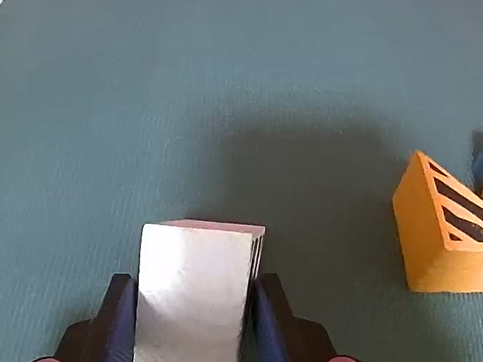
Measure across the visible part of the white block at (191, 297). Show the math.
Physical span ≈ 2.8 cm
Edge pixels: (137, 289), (246, 306)
Span in pixels = √((246 - 137)² + (306 - 289)²) = 110 px
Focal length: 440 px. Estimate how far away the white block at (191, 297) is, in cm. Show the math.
Distance from the camera = focal length · physical span / span in pixels = 440 · 2.8 / 110 = 11.2 cm
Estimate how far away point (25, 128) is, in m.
0.189
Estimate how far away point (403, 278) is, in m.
0.143
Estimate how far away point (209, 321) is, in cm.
10.6
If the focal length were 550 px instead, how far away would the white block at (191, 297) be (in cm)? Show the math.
Distance from the camera = focal length · physical span / span in pixels = 550 · 2.8 / 110 = 14.0 cm
